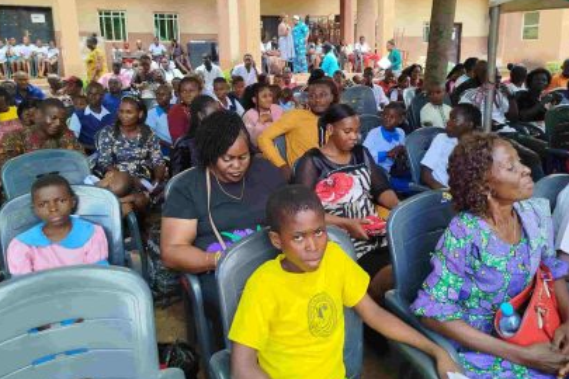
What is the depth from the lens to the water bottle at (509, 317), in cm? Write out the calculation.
Opposite edges: (509, 302), (507, 337)
True size across the view: about 13.1 cm
Size in the image = sqrt((509 - 507)^2 + (337 - 302)^2) = 35 px
Focal length: about 480 px
Distance = focal length * true size / size in the image = 480 * 13.1 / 35 = 179.7 cm
